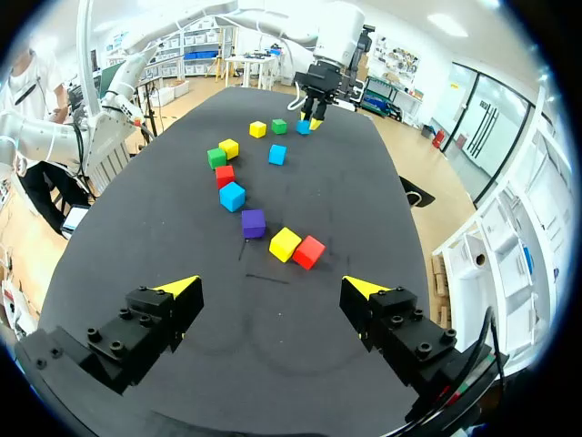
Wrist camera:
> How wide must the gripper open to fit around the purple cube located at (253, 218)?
31 millimetres
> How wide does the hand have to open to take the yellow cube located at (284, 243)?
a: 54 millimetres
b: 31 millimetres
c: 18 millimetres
b
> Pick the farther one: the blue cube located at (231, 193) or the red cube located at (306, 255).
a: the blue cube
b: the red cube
a
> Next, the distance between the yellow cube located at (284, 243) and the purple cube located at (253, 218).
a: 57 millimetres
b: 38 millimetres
a
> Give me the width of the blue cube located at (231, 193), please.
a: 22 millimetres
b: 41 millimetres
b
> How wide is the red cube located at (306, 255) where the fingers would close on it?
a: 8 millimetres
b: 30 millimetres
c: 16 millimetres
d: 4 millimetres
b
